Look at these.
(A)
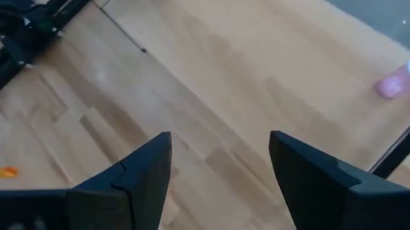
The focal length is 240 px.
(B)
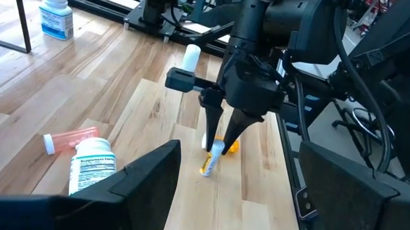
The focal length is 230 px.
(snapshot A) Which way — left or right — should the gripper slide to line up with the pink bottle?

right

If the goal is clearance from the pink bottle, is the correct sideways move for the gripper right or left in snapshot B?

right

